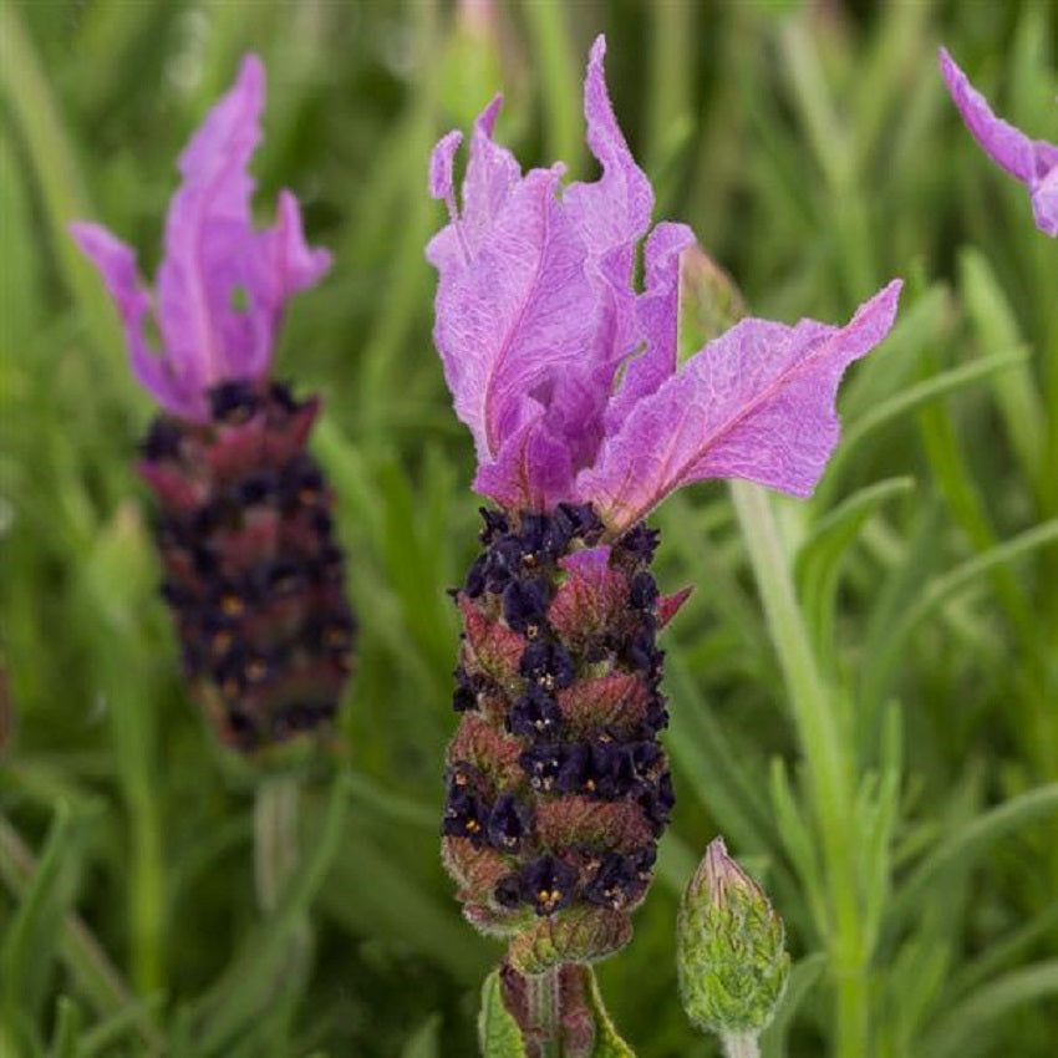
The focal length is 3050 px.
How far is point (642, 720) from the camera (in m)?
0.18
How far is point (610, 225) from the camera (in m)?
0.17
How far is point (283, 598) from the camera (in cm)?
23.9
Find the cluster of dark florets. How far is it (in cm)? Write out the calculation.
Pixel: (558, 721)
Endpoints: (547, 915), (565, 504)
Span in pixels = √((565 − 547)² + (915 − 504)²) = 411 px
Real span ≈ 2.4 cm
Distance = focal length × real span / span in pixels = 3050 × 2.4 / 411 = 17.8 cm
